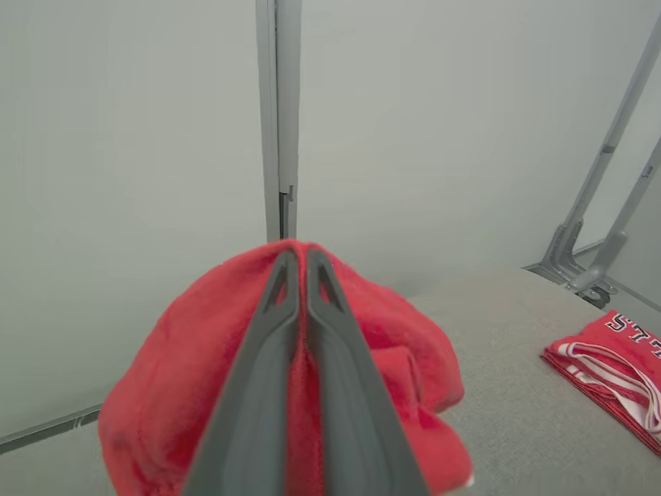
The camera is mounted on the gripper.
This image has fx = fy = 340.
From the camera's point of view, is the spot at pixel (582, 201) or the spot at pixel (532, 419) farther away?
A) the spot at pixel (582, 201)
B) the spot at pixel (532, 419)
A
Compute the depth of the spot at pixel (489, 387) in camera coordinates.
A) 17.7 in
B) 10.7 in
A
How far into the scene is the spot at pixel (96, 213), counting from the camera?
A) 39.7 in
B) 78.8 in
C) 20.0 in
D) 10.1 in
C
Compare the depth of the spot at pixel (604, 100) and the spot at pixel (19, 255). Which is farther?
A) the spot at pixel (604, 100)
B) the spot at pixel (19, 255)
A
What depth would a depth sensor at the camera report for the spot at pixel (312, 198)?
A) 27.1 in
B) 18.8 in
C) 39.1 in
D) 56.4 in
A
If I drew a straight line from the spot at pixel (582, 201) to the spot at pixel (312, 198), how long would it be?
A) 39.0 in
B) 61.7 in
A
